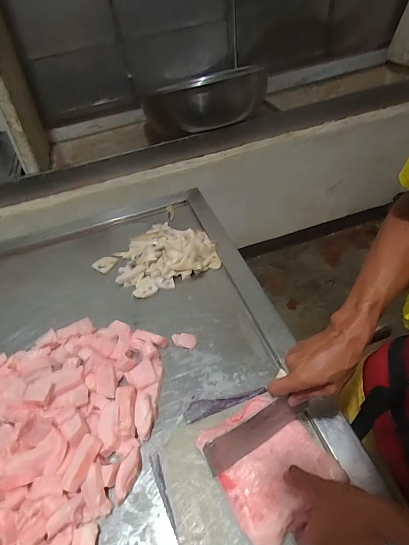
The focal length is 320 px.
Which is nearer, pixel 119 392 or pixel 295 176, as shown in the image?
pixel 119 392

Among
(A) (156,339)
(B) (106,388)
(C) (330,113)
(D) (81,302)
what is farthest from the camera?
(C) (330,113)

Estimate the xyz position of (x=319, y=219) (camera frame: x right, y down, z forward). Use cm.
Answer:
(71.0, -32.7, 194.9)

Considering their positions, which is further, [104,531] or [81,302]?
[81,302]

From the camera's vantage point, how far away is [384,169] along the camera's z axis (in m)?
1.821

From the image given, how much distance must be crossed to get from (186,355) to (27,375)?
0.308 metres

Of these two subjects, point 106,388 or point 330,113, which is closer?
point 106,388

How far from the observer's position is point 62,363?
650 mm

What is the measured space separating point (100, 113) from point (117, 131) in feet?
0.541

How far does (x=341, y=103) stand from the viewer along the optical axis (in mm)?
1554

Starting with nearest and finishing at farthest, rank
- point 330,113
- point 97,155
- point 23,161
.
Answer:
point 23,161
point 330,113
point 97,155

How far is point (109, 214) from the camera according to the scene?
3.332 feet

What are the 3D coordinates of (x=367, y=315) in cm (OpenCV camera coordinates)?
(21.0, 5.5, 40.7)

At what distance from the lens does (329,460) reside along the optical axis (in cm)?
43.5

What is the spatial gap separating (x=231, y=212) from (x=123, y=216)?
81.8 centimetres

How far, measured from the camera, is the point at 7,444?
534 mm

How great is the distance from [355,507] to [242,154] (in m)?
1.361

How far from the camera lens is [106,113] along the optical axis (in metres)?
1.778

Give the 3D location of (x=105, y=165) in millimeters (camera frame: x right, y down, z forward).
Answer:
(-419, -454, 1342)

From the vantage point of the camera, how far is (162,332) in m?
0.695

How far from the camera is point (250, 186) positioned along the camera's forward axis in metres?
1.606

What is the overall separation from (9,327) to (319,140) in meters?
1.525

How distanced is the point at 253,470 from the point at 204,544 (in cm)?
11.6
